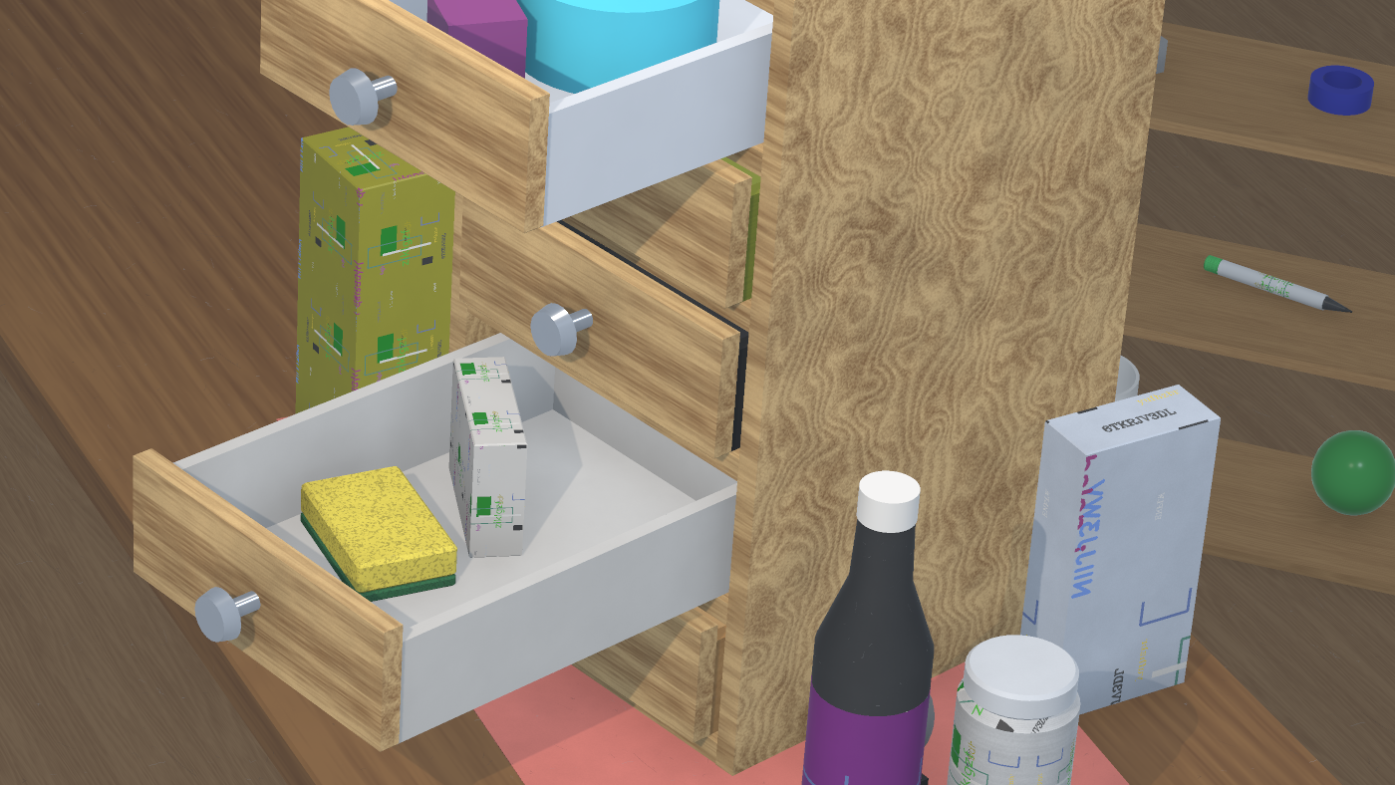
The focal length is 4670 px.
how far away is the box located at [1121, 540] from the camera in this shot
[cm] No need to be exact. Spell it out.
Answer: two hundred forty-nine centimetres
what's the real distance point [706, 316] to the bottle located at [873, 653]
[cm] No need to be exact. Spell it out.
Answer: nineteen centimetres
What's the distance from my viewpoint to point [158, 528]? [cm] No need to be exact. Spell it out.
Answer: two hundred thirty-eight centimetres
How much distance separates the camera from the sponge located at [379, 534]? [cm] No need to be exact. Spell it out.
Answer: two hundred forty-one centimetres
Give an estimate of the distance between the box located at [1121, 540] and the sponge located at [379, 534]. [cm] No need to be exact. Spell it out.
Answer: forty centimetres
Estimate depth: the bottle located at [873, 653]. [cm] No need to be exact. Spell it out.
Answer: two hundred thirty-one centimetres
what depth is point [287, 654] at
[cm] No need to be exact. Spell it out.
Answer: two hundred thirty-three centimetres
Distance of the jar located at [1015, 714] from the lens? [cm] No need to be exact. Spell it out.
Answer: two hundred thirty-three centimetres
